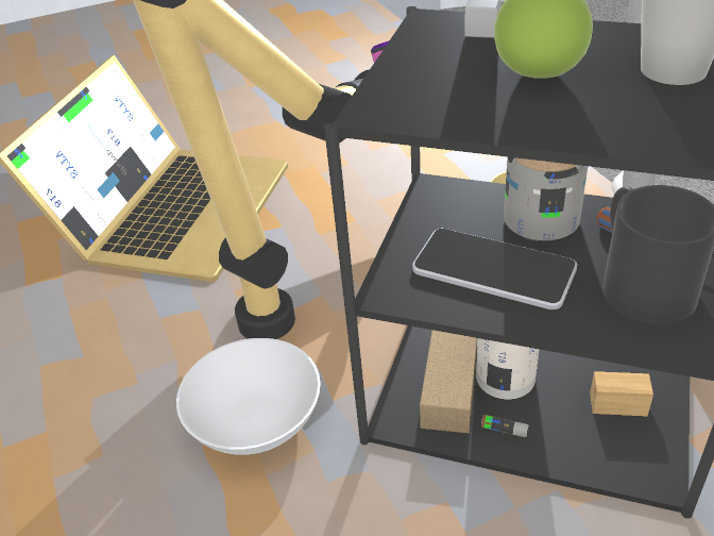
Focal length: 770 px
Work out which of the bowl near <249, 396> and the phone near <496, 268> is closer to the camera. the phone
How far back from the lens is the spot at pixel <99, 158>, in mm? 1191mm
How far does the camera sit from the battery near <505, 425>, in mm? 837mm
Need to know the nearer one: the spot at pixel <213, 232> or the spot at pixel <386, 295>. the spot at pixel <386, 295>
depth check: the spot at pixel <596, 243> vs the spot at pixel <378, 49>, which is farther the spot at pixel <378, 49>
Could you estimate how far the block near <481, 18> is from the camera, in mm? 694mm
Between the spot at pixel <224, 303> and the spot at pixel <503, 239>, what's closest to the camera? the spot at pixel <503, 239>
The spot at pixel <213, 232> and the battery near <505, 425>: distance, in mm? 548mm
